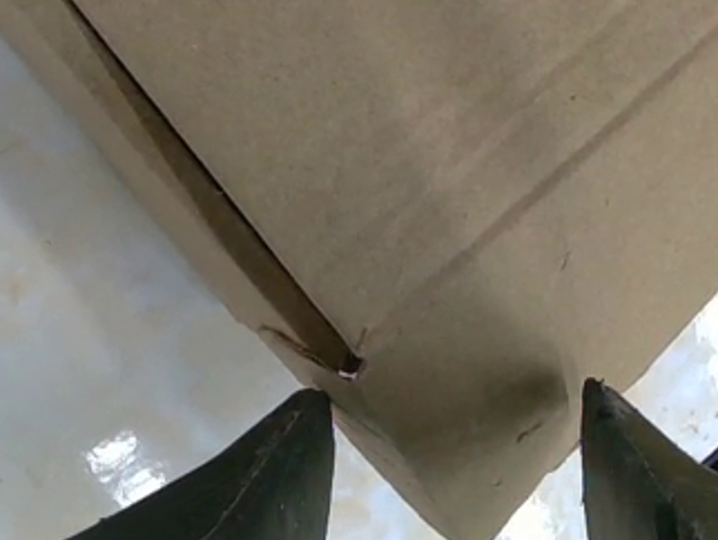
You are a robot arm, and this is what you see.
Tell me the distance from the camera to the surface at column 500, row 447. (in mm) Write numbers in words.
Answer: One hundred forty-four millimetres
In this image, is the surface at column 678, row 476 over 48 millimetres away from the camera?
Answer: Yes
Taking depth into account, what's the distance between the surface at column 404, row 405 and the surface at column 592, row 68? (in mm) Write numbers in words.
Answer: Sixty-one millimetres
